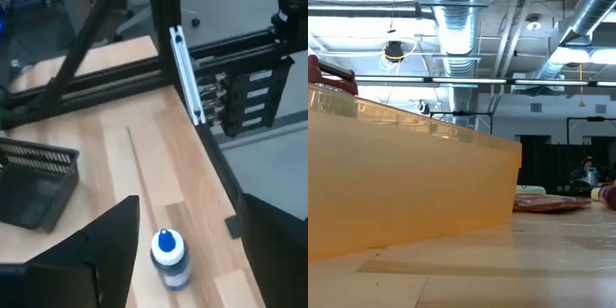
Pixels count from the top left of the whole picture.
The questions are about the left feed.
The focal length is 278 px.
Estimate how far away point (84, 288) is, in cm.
5.1
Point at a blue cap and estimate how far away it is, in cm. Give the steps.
Position in the image: (166, 240)
Edge pixels: (167, 229), (167, 252)
Size in the image = 252 − 229 = 23 px
True size ≈ 1.9 cm
Depth = focal length × true size ÷ size in the image = 278 × 1.9 ÷ 23 = 23.0 cm
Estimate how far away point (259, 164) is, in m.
1.32
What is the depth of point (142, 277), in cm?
31.2
